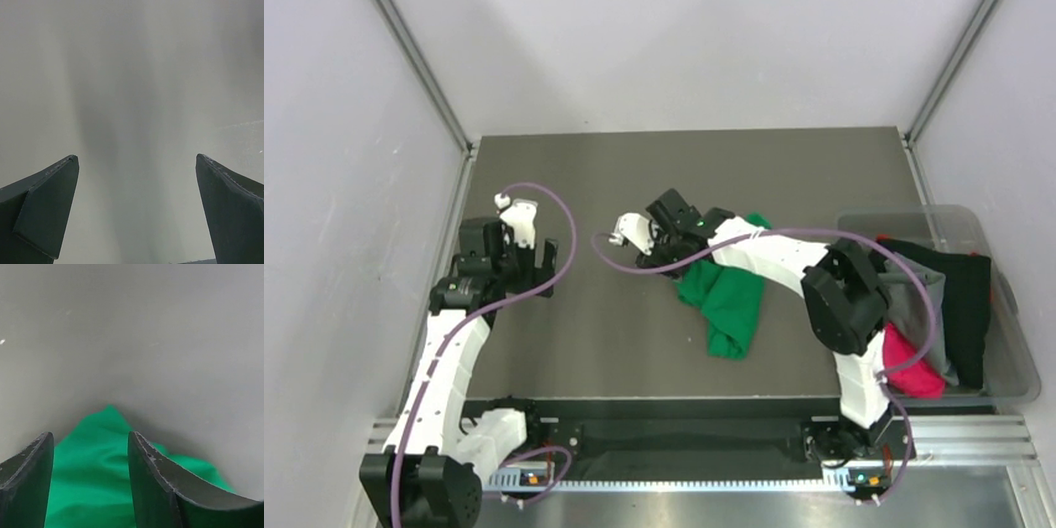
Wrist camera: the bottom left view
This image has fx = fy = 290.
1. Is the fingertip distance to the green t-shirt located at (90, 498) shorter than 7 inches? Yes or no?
yes
